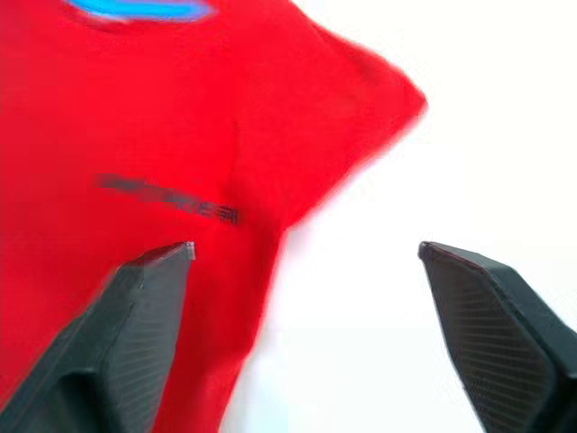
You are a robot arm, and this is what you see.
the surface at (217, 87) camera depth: 164 millimeters
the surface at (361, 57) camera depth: 164 millimeters
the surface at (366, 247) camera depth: 151 millimeters
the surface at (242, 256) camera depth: 137 millimeters
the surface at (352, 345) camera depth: 140 millimeters
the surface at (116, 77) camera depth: 164 millimeters
